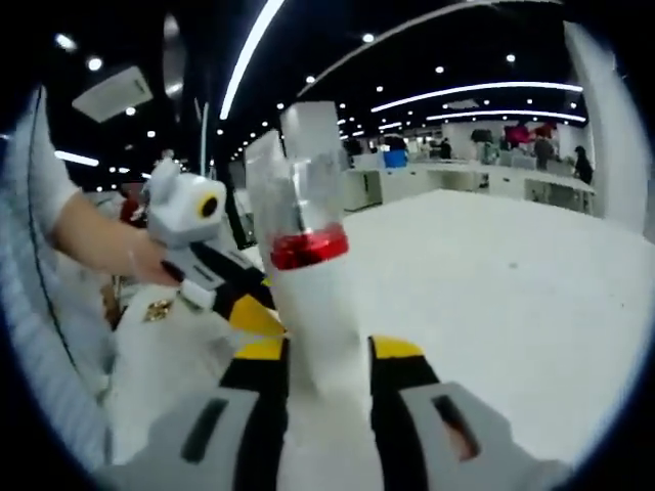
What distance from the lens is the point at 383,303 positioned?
24.3 centimetres

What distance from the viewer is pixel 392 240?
41.6cm

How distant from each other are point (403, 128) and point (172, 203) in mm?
5959

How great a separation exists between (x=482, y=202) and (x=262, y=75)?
3.813 m

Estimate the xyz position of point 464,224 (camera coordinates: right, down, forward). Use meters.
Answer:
(0.316, -0.046, 0.428)

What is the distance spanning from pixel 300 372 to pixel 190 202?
18.2 centimetres

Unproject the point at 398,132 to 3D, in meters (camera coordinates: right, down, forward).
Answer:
(1.839, -2.943, 4.899)

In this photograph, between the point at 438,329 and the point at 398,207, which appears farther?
the point at 398,207

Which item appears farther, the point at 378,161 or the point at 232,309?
the point at 378,161

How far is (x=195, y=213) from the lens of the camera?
0.169 metres

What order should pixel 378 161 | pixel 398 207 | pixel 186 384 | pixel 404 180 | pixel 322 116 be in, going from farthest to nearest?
pixel 322 116, pixel 378 161, pixel 404 180, pixel 398 207, pixel 186 384

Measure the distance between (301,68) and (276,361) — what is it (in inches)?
158.78

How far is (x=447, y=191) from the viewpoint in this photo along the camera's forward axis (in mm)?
795

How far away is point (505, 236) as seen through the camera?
33.1cm

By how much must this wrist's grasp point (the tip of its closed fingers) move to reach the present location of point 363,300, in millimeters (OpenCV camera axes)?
(32, 14, 130)

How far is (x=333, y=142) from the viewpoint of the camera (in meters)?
4.492

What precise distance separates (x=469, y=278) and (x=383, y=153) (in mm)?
2909

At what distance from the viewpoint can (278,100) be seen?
12.595 feet

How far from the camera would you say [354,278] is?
30.9cm

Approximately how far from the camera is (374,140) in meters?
4.935

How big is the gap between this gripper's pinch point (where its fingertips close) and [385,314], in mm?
112

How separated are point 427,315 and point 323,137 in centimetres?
485.1

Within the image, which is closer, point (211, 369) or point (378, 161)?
point (211, 369)

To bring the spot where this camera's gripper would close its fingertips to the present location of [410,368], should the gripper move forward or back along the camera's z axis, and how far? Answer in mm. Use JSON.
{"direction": "back", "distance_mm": 56}

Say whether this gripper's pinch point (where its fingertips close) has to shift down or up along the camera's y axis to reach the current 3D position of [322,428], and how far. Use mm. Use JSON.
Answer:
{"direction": "down", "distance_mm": 78}

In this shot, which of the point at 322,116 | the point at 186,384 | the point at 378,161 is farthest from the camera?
the point at 322,116

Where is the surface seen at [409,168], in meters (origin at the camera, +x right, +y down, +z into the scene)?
(1.066, -0.998, 2.561)
